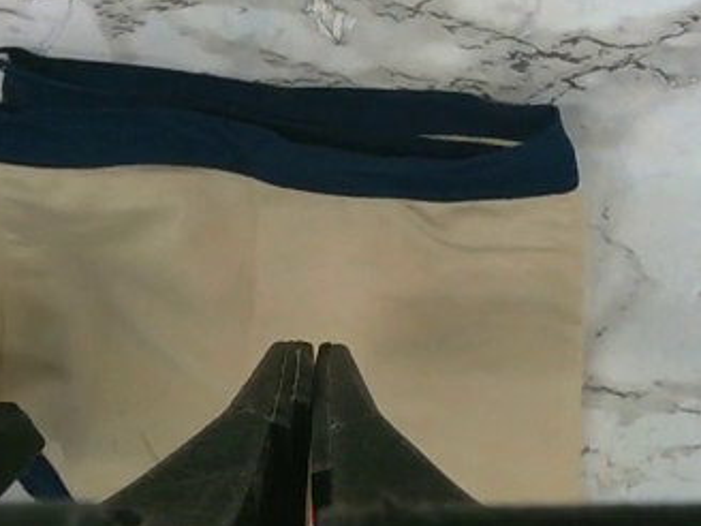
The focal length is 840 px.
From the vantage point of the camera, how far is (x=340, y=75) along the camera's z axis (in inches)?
7.39

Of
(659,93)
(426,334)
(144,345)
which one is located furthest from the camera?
(144,345)

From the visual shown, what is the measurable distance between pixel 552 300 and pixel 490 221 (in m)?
0.022

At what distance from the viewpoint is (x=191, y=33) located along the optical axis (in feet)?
0.635

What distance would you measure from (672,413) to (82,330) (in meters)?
0.147

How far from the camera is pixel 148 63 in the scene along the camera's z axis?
19.9 centimetres

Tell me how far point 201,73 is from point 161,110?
0.013m

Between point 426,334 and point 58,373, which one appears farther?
point 58,373

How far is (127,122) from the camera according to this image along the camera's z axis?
7.69 inches

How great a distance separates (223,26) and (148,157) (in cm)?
3.5

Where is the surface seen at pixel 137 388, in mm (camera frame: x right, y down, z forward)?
(-55, 33, 218)

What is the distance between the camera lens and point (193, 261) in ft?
0.667

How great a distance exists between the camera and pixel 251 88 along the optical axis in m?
0.191

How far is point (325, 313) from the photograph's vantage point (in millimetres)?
198

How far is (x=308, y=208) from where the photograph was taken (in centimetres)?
19.2

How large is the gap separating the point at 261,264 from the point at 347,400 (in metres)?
0.092

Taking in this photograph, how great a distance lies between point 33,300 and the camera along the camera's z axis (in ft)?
0.717

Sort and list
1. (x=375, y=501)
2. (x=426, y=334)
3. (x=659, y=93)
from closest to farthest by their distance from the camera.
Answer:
(x=375, y=501)
(x=659, y=93)
(x=426, y=334)

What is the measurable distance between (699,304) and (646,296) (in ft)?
0.037

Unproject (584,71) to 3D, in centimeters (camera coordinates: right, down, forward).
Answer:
(4.9, -4.0, 17.4)

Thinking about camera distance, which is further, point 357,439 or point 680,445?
point 680,445

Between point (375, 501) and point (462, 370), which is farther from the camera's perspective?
point (462, 370)

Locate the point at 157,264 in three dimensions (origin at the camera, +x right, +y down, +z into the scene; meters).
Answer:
(-0.048, 0.000, 0.206)
